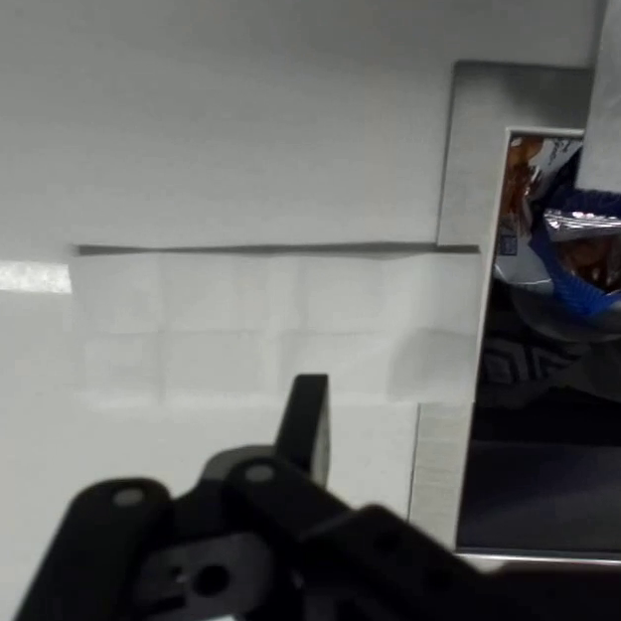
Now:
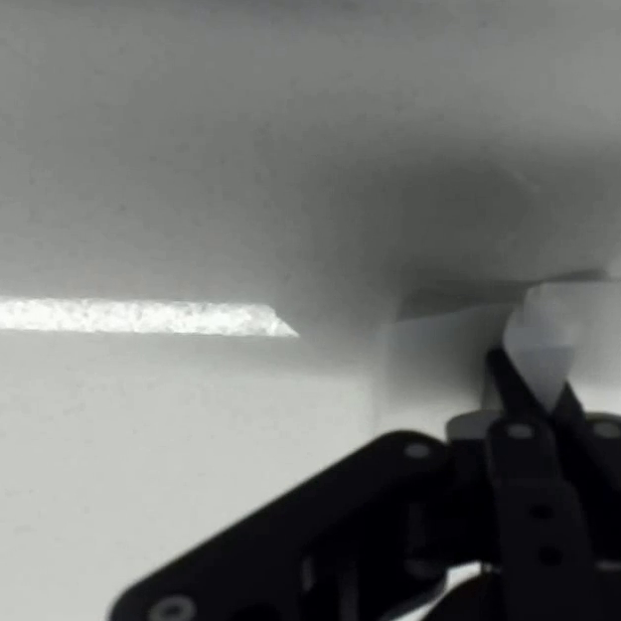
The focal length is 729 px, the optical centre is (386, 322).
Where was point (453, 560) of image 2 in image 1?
on the gripper
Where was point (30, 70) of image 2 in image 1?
out of view
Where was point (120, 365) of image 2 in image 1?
[7, 332]
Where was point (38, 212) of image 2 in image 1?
out of view
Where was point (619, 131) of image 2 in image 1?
[349, 181]
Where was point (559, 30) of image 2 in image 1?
[300, 112]
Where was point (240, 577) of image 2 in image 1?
on the gripper
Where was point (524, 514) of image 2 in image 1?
on the gripper
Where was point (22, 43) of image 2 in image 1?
out of view
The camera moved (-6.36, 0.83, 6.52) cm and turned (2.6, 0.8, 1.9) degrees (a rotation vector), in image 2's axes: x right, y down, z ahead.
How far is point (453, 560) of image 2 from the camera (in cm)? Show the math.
Same point in image 1: it moves with the camera, so can't triangulate
Depth: about 12.7 cm
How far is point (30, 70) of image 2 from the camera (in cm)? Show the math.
Same point in image 1: out of view, so can't triangulate
Depth: about 14.4 cm
